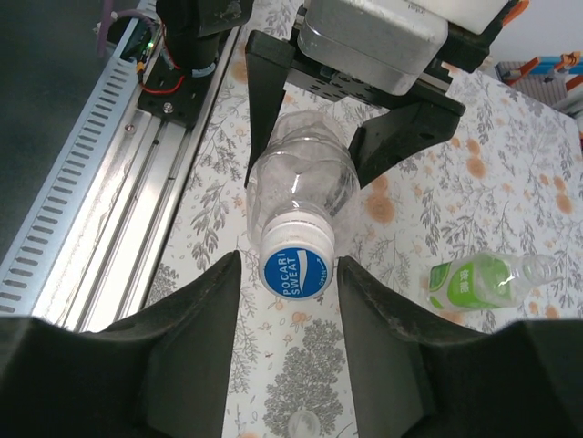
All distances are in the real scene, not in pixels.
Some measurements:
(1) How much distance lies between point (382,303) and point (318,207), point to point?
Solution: Around 80 millimeters.
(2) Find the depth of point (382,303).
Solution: Around 93 millimeters.
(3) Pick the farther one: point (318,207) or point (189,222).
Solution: Point (189,222).
